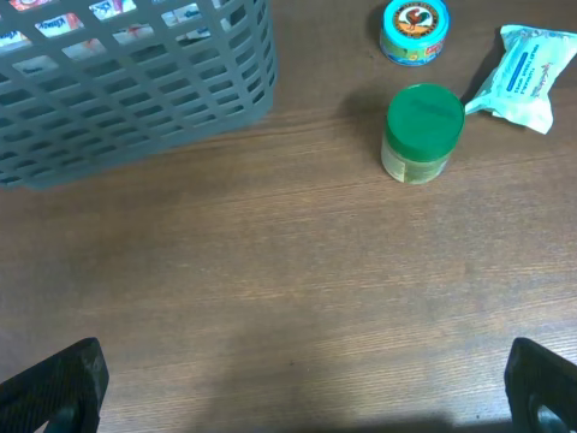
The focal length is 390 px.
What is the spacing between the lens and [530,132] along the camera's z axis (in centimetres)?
39.7

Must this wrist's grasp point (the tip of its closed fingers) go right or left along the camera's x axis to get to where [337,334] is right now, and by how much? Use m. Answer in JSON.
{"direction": "right", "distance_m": 0.043}

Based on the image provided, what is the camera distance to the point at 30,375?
0.246ft

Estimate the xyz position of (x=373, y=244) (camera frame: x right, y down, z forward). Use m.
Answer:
(0.086, 0.028, 0.391)

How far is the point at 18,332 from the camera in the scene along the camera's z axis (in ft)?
1.403

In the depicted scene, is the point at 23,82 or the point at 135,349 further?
the point at 135,349

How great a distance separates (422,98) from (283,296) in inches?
8.99

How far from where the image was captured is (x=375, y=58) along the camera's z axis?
0.453 metres

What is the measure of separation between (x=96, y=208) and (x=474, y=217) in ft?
1.352

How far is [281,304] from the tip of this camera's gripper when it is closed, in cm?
30.0

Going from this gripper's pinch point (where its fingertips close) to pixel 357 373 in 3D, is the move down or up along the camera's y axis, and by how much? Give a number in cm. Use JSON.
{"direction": "down", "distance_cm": 11.2}

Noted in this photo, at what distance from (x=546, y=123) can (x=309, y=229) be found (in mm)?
258

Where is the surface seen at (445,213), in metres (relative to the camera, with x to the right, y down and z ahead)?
(0.160, -0.003, 0.388)

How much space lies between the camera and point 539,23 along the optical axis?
43.2 cm

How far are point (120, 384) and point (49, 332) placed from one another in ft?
0.329

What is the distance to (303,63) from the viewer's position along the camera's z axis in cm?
46.7

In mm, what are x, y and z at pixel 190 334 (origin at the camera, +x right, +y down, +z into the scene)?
(-98, 119, 396)

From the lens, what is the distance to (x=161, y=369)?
1.285 feet

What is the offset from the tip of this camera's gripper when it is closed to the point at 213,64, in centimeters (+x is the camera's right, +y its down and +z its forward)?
(-6.7, -16.1, 23.2)

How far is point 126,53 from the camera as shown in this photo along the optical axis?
28.9 cm

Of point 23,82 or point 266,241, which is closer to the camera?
point 23,82

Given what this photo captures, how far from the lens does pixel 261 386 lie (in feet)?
1.218

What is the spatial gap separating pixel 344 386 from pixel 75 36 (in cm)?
35.1

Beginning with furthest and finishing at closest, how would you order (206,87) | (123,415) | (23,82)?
1. (123,415)
2. (206,87)
3. (23,82)

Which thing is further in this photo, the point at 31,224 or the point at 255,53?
the point at 31,224

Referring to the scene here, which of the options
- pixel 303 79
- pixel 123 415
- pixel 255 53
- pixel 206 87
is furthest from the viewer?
pixel 303 79

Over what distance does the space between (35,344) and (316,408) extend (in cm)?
30.2
